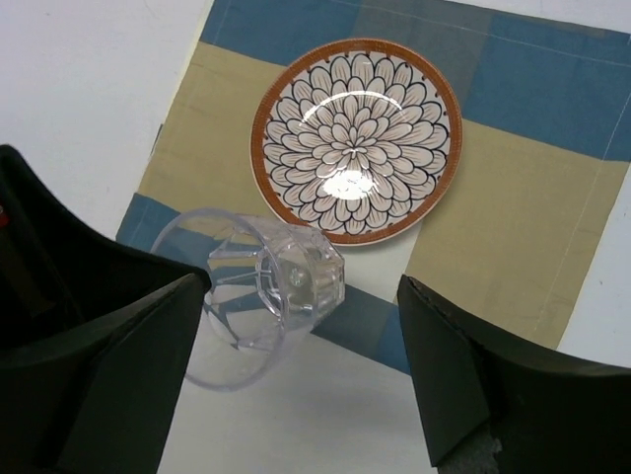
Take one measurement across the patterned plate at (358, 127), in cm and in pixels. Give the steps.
Actual size ≈ 20.5 cm
Opposite edges: (264, 98), (450, 180)
Size in pixels = √((450 − 264)² + (180 − 98)²) = 203 px
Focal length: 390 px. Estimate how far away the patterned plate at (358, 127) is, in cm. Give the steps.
Depth = focal length × actual size ÷ size in pixels = 390 × 20.5 ÷ 203 = 39.4 cm
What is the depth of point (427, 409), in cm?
11.6
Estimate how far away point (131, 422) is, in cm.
9.5
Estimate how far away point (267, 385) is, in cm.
40.3
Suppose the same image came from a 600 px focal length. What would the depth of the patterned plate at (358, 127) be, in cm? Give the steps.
Depth = focal length × actual size ÷ size in pixels = 600 × 20.5 ÷ 203 = 60.6 cm
